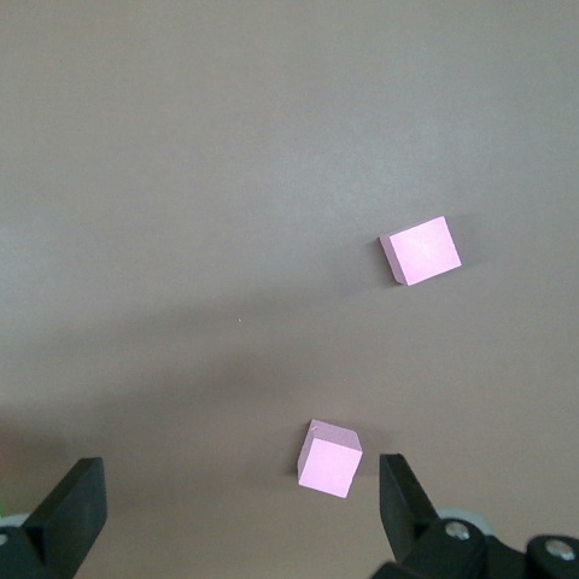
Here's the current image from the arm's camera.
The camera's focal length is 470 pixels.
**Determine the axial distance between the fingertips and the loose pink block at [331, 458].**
359 millimetres

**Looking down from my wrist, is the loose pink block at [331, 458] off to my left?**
No

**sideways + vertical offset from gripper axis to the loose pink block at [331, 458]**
80 millimetres to the right, 178 millimetres down

